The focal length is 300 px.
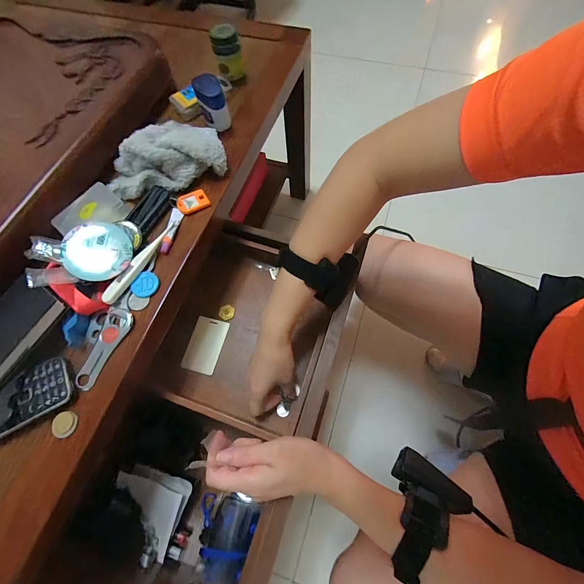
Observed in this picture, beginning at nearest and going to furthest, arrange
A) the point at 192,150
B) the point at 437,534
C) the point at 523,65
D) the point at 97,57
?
the point at 523,65 < the point at 437,534 < the point at 192,150 < the point at 97,57

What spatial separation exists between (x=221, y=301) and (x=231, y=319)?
36 millimetres

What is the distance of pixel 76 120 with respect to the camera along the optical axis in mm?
410

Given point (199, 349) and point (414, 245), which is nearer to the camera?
point (199, 349)

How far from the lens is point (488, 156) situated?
209mm

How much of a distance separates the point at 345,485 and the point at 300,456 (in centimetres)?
4.9

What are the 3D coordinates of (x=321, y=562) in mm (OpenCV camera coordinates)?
(58, 531, 583)

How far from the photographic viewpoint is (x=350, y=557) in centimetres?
34.5

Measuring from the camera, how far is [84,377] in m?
0.313

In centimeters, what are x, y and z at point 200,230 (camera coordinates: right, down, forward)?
(-12.1, -8.1, 39.1)

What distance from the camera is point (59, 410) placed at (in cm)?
30.0

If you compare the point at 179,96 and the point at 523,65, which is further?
the point at 179,96

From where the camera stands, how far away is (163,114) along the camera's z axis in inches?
18.56

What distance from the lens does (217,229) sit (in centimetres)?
48.0

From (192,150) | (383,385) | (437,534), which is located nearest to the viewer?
(437,534)

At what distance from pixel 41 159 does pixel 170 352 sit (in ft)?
1.029

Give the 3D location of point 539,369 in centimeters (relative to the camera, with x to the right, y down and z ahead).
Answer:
(29.2, 9.2, 35.2)

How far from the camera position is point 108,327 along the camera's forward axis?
0.328 meters

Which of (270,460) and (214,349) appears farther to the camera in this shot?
(214,349)

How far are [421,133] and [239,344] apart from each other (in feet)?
1.229

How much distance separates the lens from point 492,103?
19.4 centimetres

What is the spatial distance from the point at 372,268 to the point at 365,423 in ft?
1.209

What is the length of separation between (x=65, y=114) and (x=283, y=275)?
388mm
